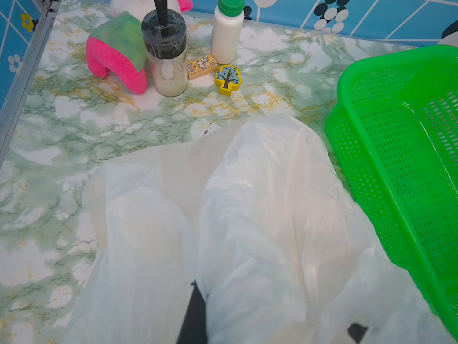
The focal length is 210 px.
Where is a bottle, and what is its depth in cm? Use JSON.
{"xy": [226, 35], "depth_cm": 35.1}
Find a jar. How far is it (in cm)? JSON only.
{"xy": [167, 54], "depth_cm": 29.4}
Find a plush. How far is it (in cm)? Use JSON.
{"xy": [119, 54], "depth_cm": 31.7}
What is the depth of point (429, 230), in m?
0.346
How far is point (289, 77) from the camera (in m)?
0.415
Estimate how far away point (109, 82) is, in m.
0.382
